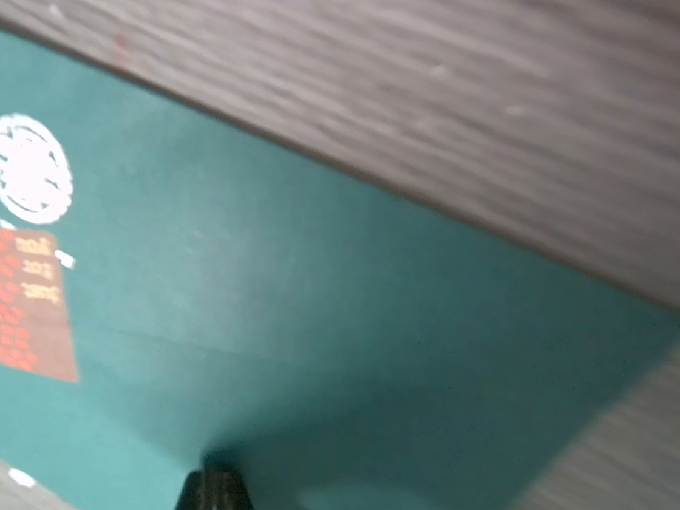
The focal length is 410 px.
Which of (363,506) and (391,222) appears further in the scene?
(363,506)

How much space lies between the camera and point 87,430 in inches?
3.61

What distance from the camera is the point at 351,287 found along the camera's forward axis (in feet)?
0.241

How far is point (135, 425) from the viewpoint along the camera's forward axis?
0.292 ft

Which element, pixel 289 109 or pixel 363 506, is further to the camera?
pixel 363 506

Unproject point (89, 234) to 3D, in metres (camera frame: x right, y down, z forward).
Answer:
(-0.051, -0.004, 0.073)

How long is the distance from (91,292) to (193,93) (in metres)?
0.046

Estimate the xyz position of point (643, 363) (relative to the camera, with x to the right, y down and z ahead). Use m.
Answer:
(0.042, 0.015, 0.074)

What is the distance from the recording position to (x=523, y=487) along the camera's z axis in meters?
0.084

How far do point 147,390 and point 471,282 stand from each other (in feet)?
0.226

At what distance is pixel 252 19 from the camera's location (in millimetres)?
60

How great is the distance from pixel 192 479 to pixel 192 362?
0.024 metres

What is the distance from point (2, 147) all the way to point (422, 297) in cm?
8.4

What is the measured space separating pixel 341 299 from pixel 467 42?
4.0 cm

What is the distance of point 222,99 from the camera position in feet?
0.211

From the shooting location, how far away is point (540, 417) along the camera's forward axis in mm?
79

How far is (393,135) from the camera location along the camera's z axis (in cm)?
6.5

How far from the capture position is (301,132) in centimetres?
6.6

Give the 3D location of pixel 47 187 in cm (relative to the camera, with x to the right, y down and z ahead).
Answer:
(-5.8, -1.3, 7.0)

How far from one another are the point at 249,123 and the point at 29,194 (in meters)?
0.049
